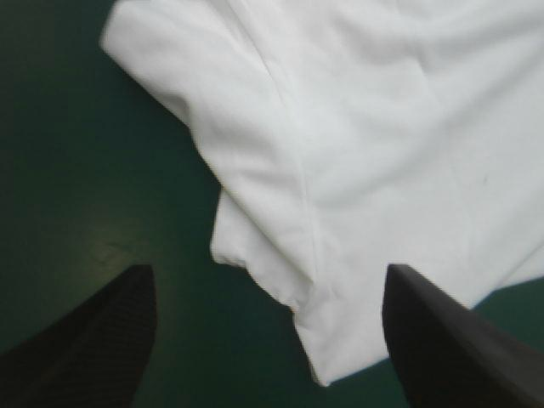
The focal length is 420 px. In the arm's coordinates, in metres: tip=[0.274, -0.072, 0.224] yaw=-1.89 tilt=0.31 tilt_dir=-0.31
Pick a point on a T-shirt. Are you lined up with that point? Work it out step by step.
T-shirt: pixel (367, 132)
Going straight down, the gripper lands at: (271, 221)
Gap right in the picture ≈ 0.060 m
Gap up in the picture ≈ 0.055 m
Picture right, in the arm's axes = (cos(yaw), sin(yaw)) = (cos(-1.89), sin(-1.89)) = (-0.314, -0.949)
Picture up, in the arm's axes = (-sin(yaw), cos(yaw)) = (0.949, -0.314)
Move = gap right × picture right + gap up × picture up = 0.060 × (-0.314, -0.949) + 0.055 × (0.949, -0.314) = (0.033, -0.074) m
Goal = tip + move = (0.274, -0.072) + (0.033, -0.074) = (0.307, -0.146) m
Length of the move = √(0.033² + (-0.074)²) = 0.081 m
Lined up (within 0.02 m)? 0.081 ≥ 0.02, so no
